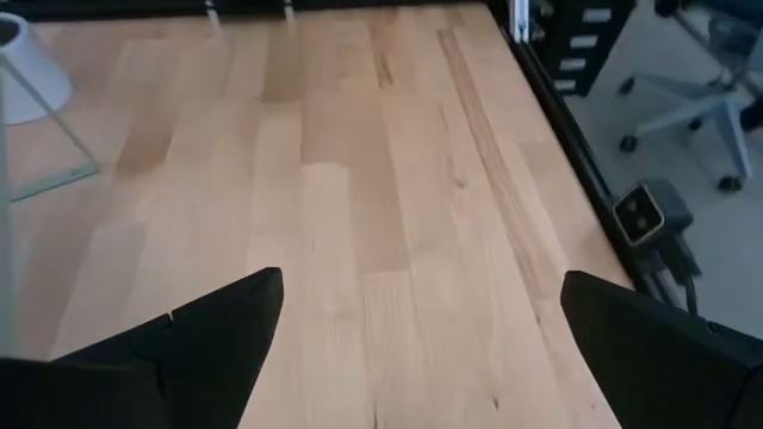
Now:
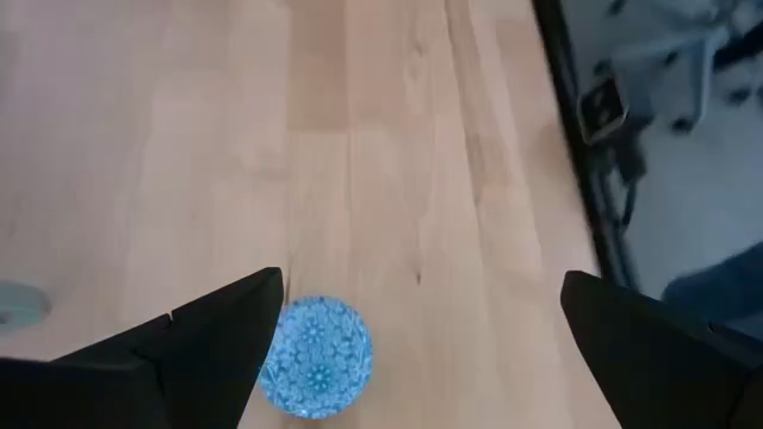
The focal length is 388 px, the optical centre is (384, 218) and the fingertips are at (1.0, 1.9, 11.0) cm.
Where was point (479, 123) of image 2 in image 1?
[526, 243]
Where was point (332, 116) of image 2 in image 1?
[391, 255]
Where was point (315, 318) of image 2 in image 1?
out of view
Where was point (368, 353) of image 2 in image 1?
out of view
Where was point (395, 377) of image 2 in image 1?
out of view
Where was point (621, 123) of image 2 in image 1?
[661, 226]
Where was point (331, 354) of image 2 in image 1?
out of view
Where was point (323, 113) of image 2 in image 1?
[385, 254]
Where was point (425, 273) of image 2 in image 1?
[502, 399]
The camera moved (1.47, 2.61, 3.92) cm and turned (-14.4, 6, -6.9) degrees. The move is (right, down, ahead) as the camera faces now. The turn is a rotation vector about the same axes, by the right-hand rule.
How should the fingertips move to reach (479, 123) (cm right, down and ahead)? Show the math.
Match in image 1: (526, 243)
Lens distortion: small
With the camera's turn undone = (526, 243) rotated by (14.4, -6, 6.9) degrees = (484, 160)
Shift in y = 160 - 123 = 37 px
Pixels from centre = 160 - 218 = -58 px
Depth = (focal length × move down - pixels from centre × move ahead) / shift = (388 × 2.61 - (-58) × 3.92) / 37 = (1012.68 - (-227.36)) / 37 = 1240.04 / 37 = 33.5 cm
Right of the camera = (x - centre x) × depth / focal length = (479 - 384) × 33.5 / 388 = 8.2 cm
Down from the camera = (y - centre y) × depth / focal length = (123 - 218) × 33.5 / 388 = -8.2 cm
Offset = (right, down, depth) - fingertips = (8.2, -8.2, 33.5) - (1.0, 1.9, 11.0) = (7.2, -10.1, 22.5) cm
Between the fingers? no
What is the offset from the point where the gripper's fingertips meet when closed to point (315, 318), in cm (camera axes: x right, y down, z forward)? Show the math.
Match in image 1: out of view, so can't triangulate
Depth ≈ 21.6 cm
Right of the camera = (x - centre x) × depth / focal length = (315 - 384) × 21.6 / 388 = -3.8 cm
Down from the camera = (y - centre y) × depth / focal length = (318 - 218) × 21.6 / 388 = 5.6 cm
Offset = (right, down, depth) - fingertips = (-3.8, 5.6, 21.6) - (1.0, 1.9, 11.0) = (-4.8, 3.7, 10.6) cm
Between the fingers? no
